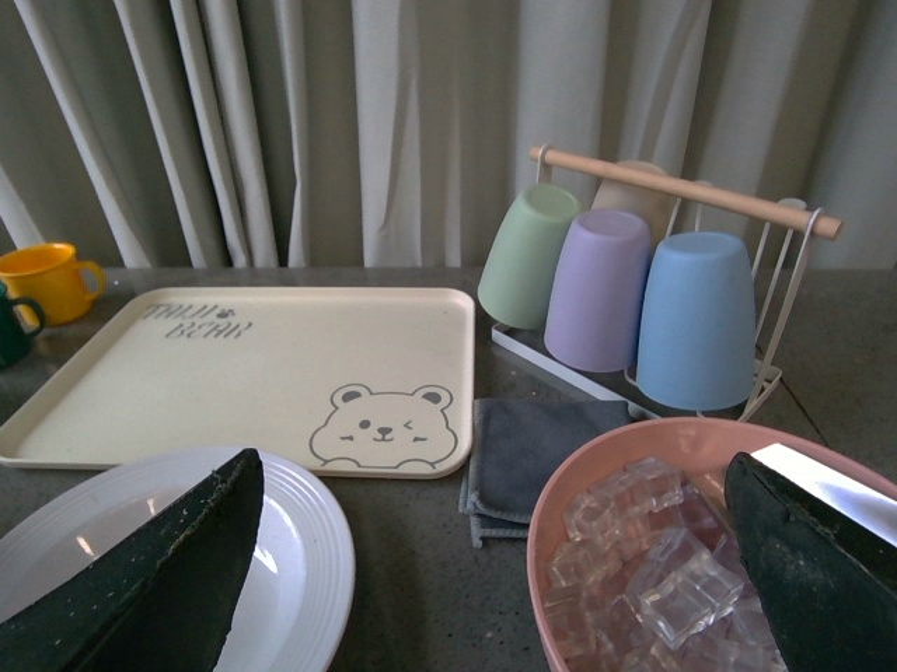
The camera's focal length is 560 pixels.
If a marble started at the cup rack at (805, 224) and rolled straight toward the right edge of the photo, would it cross the photo's centre line? Format: JSON
=> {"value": "no"}
If an object at the centre and the white ridged plate at (295, 605) were listed from left to right, would the white ridged plate at (295, 605) be listed before or after the centre object? Format: JSON
=> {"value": "before"}
